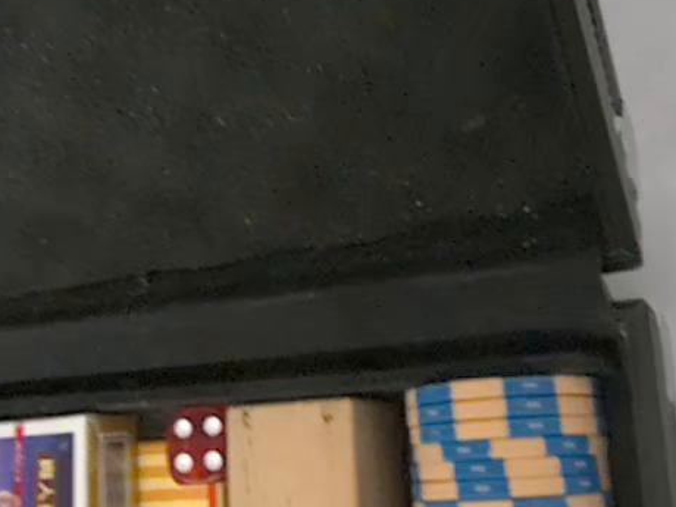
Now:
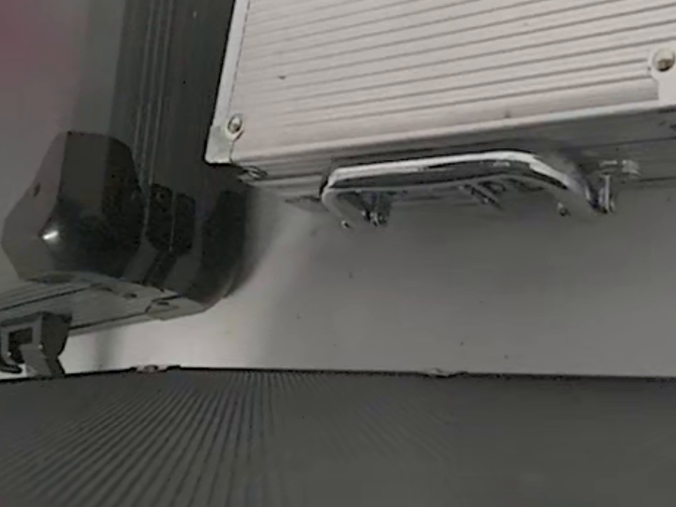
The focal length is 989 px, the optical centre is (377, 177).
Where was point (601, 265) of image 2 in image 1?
hidden
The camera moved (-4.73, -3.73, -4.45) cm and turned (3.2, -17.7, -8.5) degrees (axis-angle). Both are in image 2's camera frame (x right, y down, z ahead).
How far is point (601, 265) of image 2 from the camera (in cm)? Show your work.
Match in image 1: hidden, so can't triangulate
Estimated depth ≈ 34.3 cm
